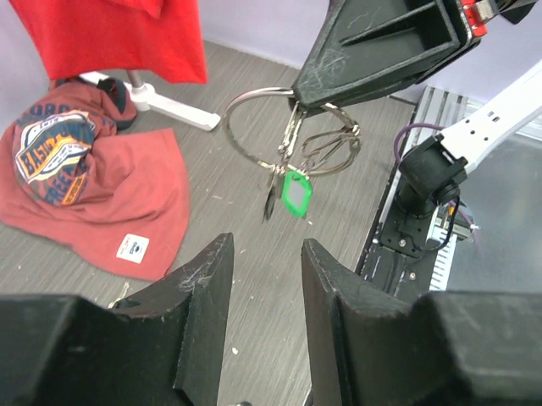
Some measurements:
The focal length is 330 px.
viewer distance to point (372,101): 708 millimetres
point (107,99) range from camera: 645 millimetres
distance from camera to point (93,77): 711 millimetres
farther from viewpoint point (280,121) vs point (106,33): point (280,121)
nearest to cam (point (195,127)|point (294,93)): point (294,93)
